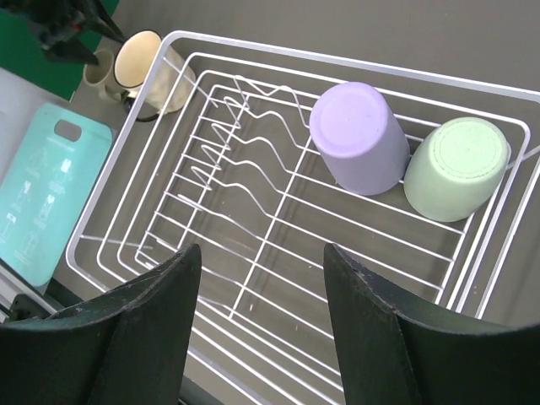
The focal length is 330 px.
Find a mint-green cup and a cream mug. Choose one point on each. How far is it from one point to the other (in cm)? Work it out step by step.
Mint-green cup: at (456, 169), depth ≈ 24.0 cm
Cream mug: at (136, 55), depth ≈ 47.0 cm
Offset across the image ≈ 37.9 cm
Depth offset = 47.0 - 24.0 = 23.0 cm
Straight-line distance = sqrt(offset across the image^2 + depth offset^2) = sqrt(37.9^2 + 23.0^2) = 44.3 cm
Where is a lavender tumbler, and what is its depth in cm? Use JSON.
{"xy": [359, 138], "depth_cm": 24.7}
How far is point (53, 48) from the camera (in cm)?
45.2
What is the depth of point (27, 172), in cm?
63.5
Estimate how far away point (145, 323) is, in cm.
8.0
